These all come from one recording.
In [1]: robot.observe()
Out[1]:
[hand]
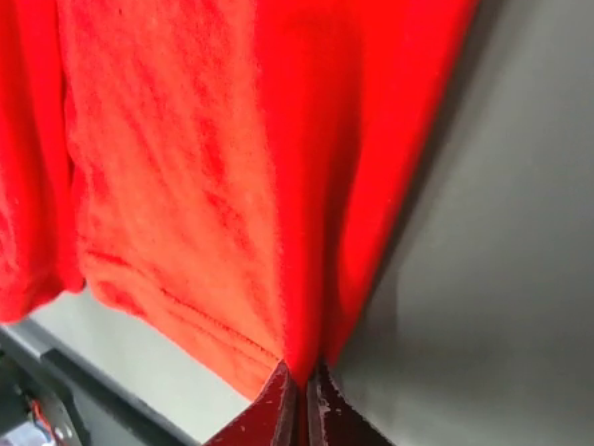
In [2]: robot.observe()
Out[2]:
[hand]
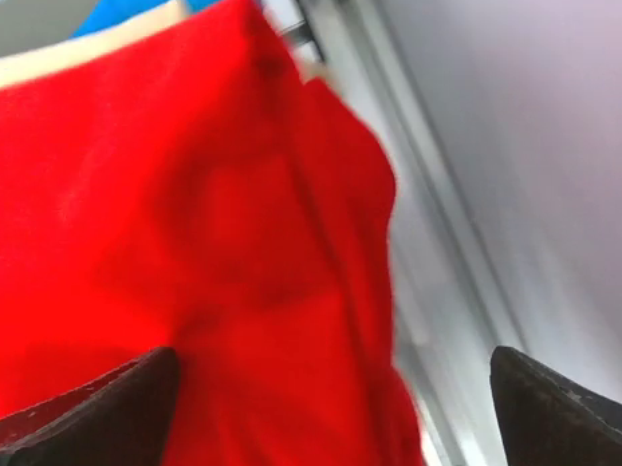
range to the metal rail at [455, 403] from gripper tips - 7.8 cm
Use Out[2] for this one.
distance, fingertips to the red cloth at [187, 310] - 4.3 cm
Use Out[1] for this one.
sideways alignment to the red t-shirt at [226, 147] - left: 1.9 cm
